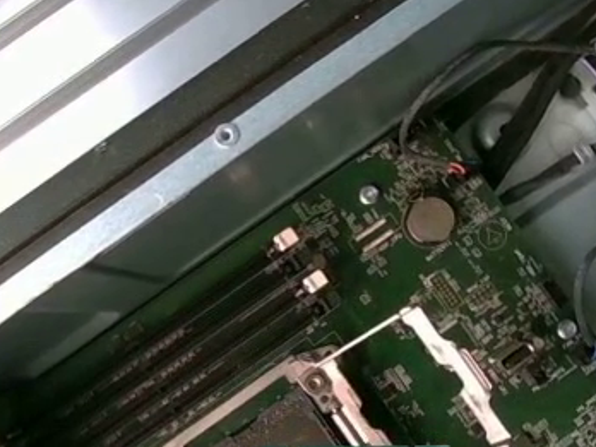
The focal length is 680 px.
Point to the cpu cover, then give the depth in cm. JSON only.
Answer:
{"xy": [458, 372], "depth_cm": 27.6}

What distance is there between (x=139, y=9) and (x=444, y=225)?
167 millimetres

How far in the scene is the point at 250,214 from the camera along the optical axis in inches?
10.87

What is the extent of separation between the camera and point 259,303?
28.4 centimetres

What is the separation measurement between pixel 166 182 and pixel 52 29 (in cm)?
20.8

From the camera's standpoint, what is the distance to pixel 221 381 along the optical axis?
280mm

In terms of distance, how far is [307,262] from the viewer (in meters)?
0.285

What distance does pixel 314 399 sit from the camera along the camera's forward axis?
277 mm

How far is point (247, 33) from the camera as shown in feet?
1.024

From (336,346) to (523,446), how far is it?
89mm

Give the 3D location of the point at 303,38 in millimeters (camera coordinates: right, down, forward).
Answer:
(1, -38, 144)

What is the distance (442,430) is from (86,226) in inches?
7.56

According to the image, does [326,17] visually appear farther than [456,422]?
No

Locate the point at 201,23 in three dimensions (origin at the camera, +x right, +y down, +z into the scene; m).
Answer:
(-0.043, -0.089, 0.314)

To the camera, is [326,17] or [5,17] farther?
[5,17]

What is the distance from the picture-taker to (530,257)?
285 mm

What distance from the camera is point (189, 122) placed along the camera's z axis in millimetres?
143

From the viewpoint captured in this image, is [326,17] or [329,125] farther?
[329,125]
